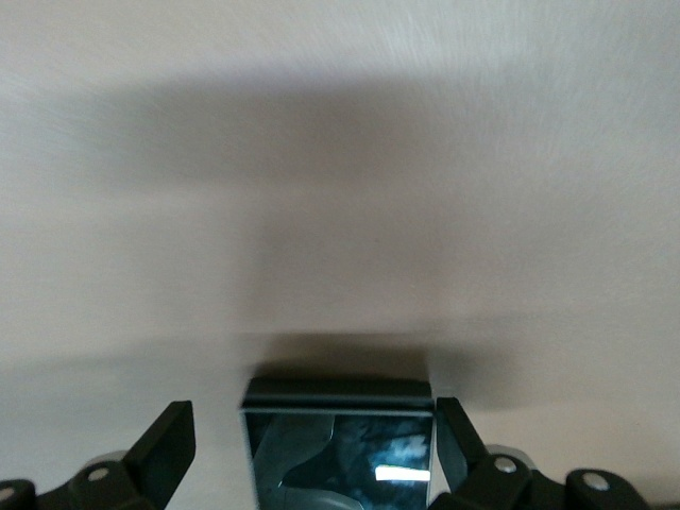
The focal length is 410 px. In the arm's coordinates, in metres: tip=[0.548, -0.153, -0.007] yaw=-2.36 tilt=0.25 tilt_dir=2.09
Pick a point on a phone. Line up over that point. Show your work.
Phone: pixel (338, 444)
Going straight down, the gripper lands at: (315, 406)
Error right in the image ~ 0.010 m
Error up in the image ~ -0.007 m
Image right, in the arm's axes = (cos(yaw), sin(yaw)) = (cos(-2.36), sin(-2.36)) = (-0.710, -0.704)
Image up, in the arm's axes = (-sin(yaw), cos(yaw)) = (0.704, -0.710)
Move = error right * image right + error up * image up = 0.010 * (-0.710, -0.704) + (-0.007) * (0.704, -0.710) = (-0.012, -0.002) m
Target = tip + move = (0.548, -0.153) + (-0.012, -0.002) = (0.536, -0.155) m
Distance to move = sqrt((-0.012)**2 + (-0.002)**2) = 0.012 m
Lined up before moving (within 0.02 m)? 0.012 < 0.02, so yes
